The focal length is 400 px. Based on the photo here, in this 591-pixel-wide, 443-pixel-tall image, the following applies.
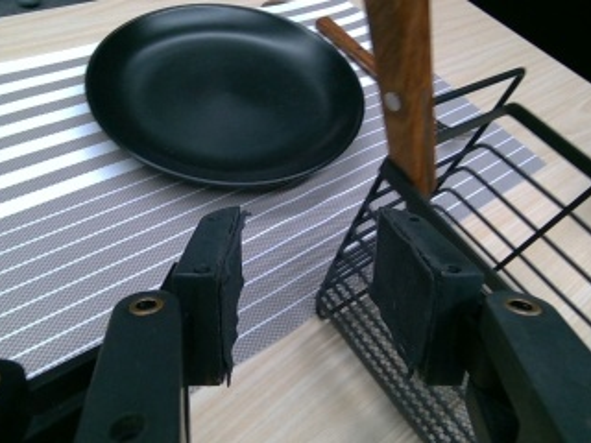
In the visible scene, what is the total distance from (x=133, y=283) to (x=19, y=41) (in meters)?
0.256

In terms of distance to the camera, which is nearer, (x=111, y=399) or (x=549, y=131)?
(x=111, y=399)

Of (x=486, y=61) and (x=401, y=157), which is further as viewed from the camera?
(x=486, y=61)

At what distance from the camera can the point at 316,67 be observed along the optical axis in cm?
35.0

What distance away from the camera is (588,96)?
17.08 inches

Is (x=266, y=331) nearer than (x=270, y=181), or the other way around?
(x=266, y=331)

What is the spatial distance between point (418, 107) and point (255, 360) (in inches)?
6.36

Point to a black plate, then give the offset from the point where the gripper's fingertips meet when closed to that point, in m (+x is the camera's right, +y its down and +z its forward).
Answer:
(226, 89), offset (-0.062, -0.116, 0.214)

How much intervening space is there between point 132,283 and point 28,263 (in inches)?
2.40

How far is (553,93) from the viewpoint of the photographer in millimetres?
427

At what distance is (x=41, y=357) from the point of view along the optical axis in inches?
7.84

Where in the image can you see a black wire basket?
(477, 213)

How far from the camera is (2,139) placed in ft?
0.885

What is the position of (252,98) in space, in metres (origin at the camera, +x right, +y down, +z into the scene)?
(-0.036, -0.101, 0.327)

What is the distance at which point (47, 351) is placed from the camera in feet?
0.660

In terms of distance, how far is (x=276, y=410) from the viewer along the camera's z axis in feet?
0.681

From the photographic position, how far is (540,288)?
0.952 feet

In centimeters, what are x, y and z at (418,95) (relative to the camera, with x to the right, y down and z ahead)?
(3.3, -3.4, 11.0)

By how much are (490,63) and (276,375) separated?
40.2cm
